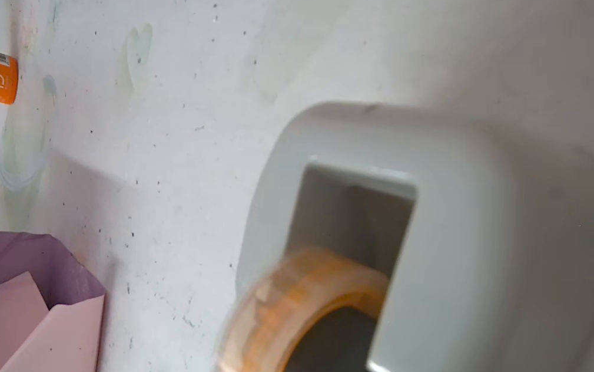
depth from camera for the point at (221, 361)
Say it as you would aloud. seven centimetres
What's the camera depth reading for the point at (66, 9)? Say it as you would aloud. thirty-five centimetres
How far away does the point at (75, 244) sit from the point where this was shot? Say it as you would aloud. twenty-nine centimetres
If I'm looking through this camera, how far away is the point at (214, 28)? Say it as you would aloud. nineteen centimetres
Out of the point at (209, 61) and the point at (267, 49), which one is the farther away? the point at (209, 61)
